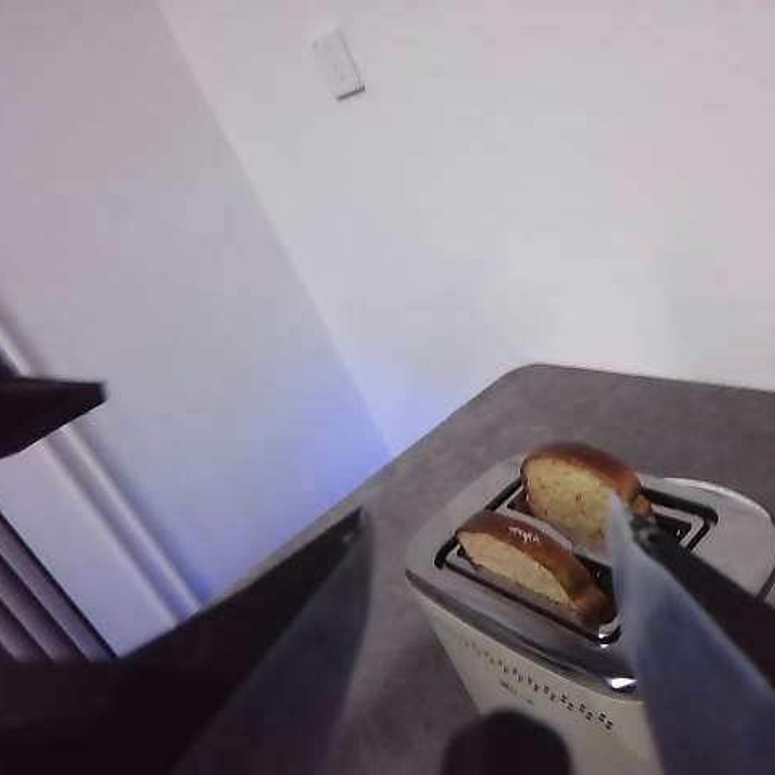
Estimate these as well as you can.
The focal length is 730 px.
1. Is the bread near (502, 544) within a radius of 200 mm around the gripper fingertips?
Yes.
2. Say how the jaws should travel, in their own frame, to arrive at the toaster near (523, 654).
Right 16 mm, down 221 mm, forward 227 mm.
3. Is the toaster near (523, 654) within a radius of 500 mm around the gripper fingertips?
Yes.
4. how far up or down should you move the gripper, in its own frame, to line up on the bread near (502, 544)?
Down 80 mm.
